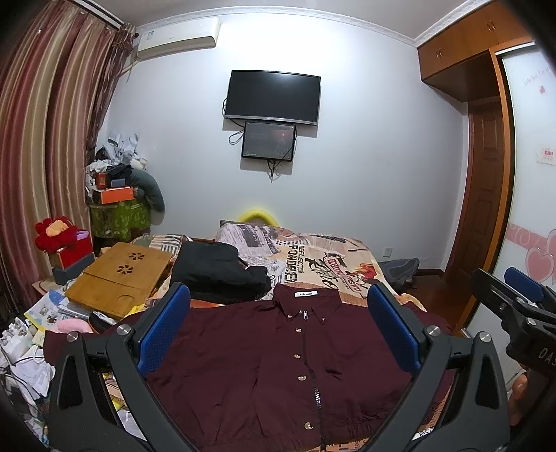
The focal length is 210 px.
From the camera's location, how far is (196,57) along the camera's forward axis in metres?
1.345

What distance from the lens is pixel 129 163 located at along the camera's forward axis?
4.523 ft

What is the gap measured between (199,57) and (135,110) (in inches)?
30.35

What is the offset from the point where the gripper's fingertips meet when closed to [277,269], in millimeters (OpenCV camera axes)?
(-6, 131, 674)

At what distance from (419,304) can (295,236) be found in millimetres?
639

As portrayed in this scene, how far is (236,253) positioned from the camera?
73.8 centimetres

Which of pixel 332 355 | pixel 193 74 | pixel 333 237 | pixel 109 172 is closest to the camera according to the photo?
pixel 332 355

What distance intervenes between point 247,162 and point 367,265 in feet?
3.913

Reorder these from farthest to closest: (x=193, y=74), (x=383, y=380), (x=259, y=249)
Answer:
(x=193, y=74) > (x=259, y=249) > (x=383, y=380)

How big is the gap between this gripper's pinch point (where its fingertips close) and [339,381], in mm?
287

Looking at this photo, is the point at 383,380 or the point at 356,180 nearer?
the point at 383,380

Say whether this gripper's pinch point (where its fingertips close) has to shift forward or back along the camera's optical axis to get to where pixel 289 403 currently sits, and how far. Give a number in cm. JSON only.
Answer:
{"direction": "forward", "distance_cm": 9.9}

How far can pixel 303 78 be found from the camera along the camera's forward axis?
138.6 cm

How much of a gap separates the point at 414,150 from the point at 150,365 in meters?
2.149

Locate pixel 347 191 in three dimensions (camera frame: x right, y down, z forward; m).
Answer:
(0.577, -0.296, 1.712)

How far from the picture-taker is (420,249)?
6.135 ft

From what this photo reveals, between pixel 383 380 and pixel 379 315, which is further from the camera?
pixel 383 380

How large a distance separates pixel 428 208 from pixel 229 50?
236.6 cm

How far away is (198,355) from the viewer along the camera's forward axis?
334 millimetres

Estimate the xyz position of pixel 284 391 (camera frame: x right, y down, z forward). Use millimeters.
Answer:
(9, 251, 255)

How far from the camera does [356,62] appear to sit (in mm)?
1376

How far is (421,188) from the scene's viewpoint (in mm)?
1689

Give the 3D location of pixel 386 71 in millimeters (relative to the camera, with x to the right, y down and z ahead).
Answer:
(984, -1409, 1384)

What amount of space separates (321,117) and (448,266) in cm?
200.5

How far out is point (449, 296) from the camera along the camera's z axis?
1.517m

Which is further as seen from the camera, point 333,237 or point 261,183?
point 261,183

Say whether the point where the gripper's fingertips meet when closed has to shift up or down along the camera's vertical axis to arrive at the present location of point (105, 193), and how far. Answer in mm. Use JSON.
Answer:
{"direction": "up", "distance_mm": 271}
